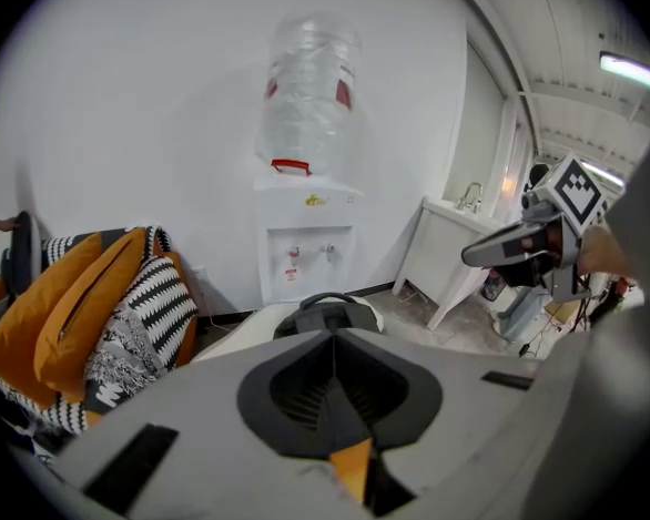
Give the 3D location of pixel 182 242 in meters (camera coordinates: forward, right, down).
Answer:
(0.570, -0.595, -0.065)

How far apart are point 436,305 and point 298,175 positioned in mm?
1468

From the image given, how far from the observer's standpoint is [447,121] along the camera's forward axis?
2.351ft

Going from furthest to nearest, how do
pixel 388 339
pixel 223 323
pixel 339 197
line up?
pixel 223 323
pixel 339 197
pixel 388 339

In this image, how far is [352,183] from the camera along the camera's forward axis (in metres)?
0.733

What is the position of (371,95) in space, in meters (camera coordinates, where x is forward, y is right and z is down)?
(0.522, 0.204, -0.713)

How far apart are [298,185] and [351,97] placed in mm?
292

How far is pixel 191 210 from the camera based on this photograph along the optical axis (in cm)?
52.6

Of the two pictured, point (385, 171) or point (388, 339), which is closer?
point (388, 339)

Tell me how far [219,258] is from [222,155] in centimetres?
43.4

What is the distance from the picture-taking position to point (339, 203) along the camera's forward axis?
418 mm

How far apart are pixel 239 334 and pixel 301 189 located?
41.6cm

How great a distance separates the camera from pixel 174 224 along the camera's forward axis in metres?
0.522

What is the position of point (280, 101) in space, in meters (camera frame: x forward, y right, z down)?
(0.283, -0.104, -0.364)

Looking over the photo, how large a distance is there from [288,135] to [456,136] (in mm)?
1239

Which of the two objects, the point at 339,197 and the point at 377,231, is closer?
the point at 339,197

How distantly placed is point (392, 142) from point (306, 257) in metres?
0.719

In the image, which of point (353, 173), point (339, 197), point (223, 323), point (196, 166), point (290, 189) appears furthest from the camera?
point (223, 323)

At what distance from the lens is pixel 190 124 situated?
0.367 m

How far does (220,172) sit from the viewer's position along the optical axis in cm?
50.2

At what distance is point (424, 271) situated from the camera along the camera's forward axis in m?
1.087

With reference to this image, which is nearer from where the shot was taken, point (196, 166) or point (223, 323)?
point (196, 166)

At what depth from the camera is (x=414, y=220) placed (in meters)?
1.044
